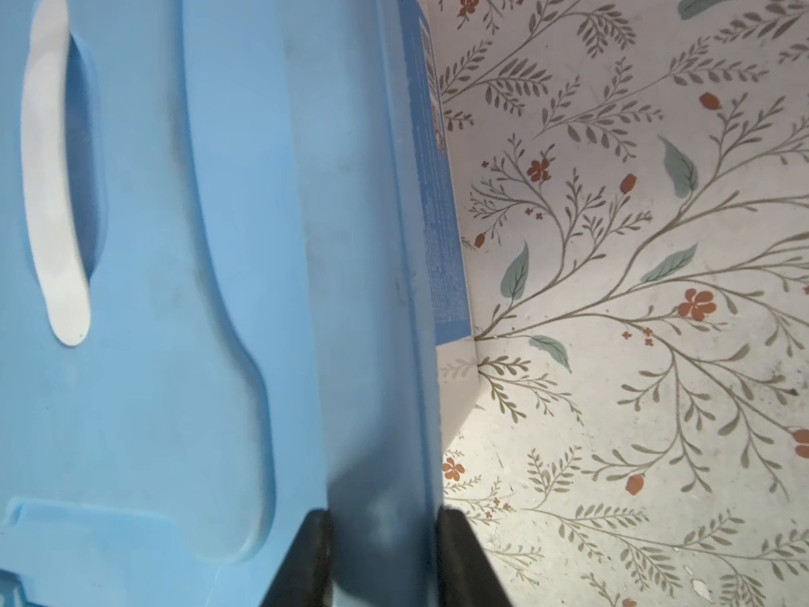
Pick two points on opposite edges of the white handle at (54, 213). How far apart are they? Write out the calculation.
Real size ~ 11.3 cm
Opposite edges: (38, 4), (64, 343)
Size in pixels = sqrt((64 - 38)**2 + (343 - 4)**2) = 340 px
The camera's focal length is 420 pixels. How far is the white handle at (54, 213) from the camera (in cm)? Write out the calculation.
Depth = focal length * real size / size in pixels = 420 * 11.3 / 340 = 14.0 cm
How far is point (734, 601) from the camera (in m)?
0.206
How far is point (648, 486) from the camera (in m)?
0.222
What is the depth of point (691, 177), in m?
0.215
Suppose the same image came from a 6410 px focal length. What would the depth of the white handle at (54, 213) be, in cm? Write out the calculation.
Depth = focal length * real size / size in pixels = 6410 * 11.3 / 340 = 213.0 cm
